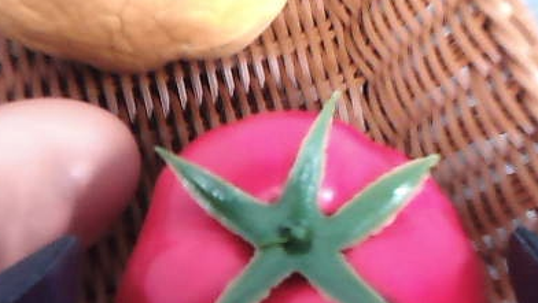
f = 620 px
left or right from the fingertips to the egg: Left.
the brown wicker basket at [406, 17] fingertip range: 4 inches.
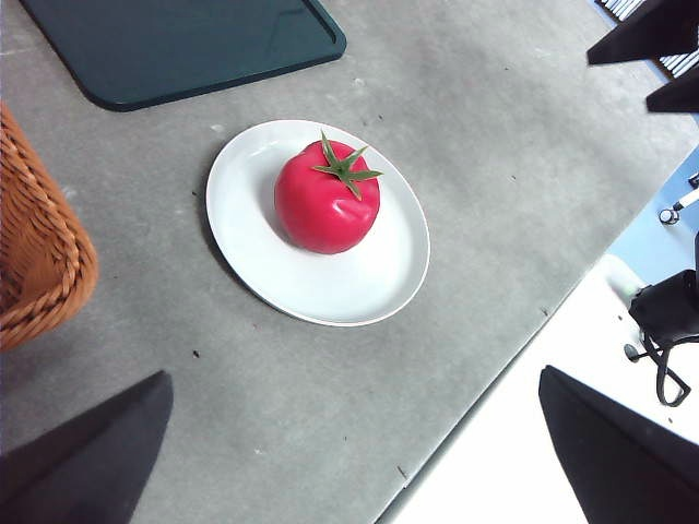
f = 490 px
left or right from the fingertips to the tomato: Left.
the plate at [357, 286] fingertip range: 11 inches.
